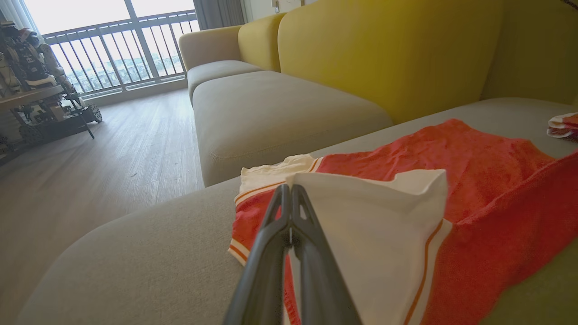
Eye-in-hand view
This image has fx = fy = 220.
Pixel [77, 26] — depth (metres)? 2.767 m
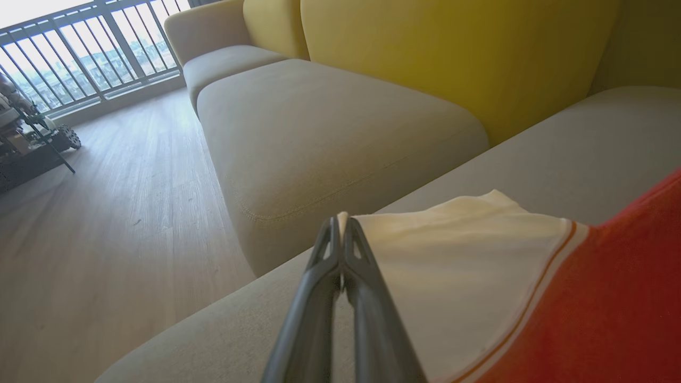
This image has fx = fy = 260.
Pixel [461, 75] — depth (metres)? 0.621 m
